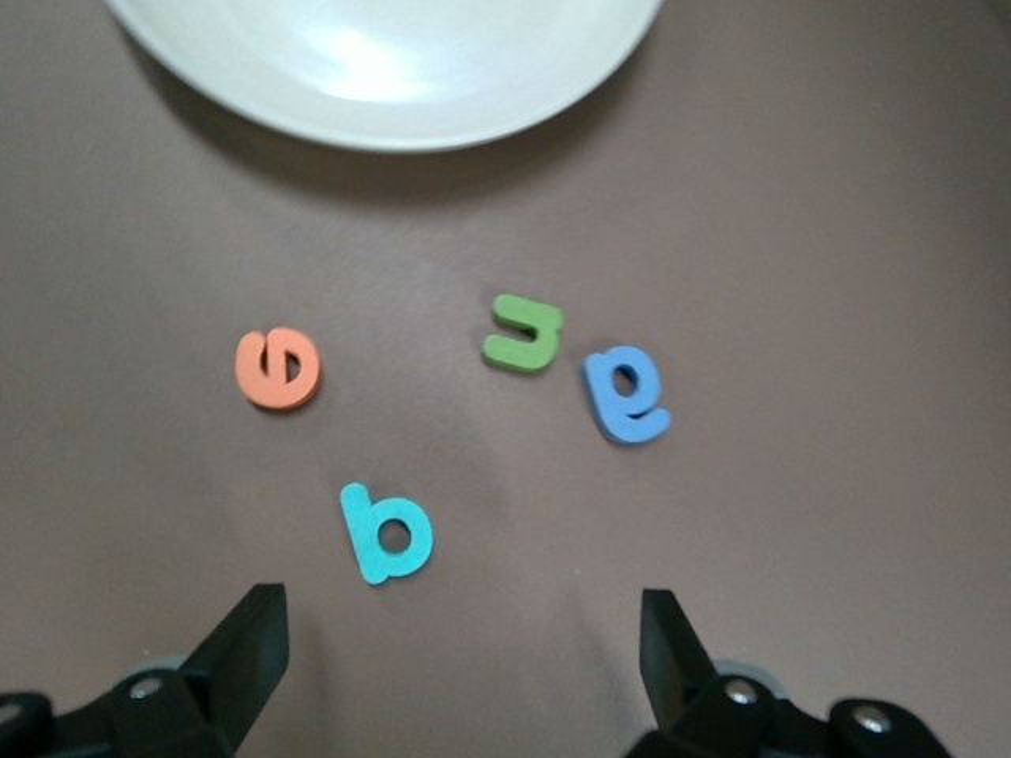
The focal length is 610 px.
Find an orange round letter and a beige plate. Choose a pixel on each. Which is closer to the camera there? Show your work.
Orange round letter: at (278, 368), depth ≈ 19.4 cm
Beige plate: at (395, 63), depth ≈ 21.7 cm
Comparison: 19.4 < 21.7
Closer to the camera: orange round letter
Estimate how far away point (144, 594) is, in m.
0.186
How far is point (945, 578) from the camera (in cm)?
22.7
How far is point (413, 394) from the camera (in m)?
0.207
